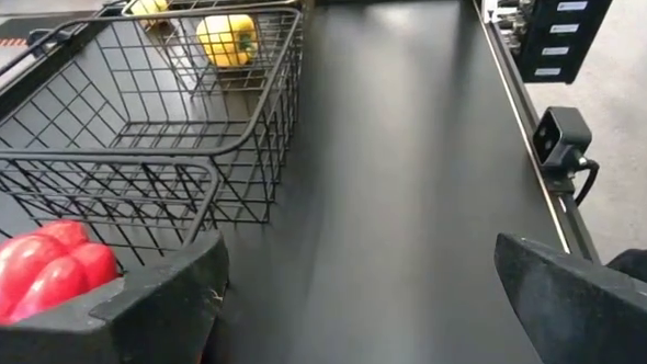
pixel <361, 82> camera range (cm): 49.1
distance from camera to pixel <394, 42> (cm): 55.5
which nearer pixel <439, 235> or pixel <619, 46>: pixel <439, 235>
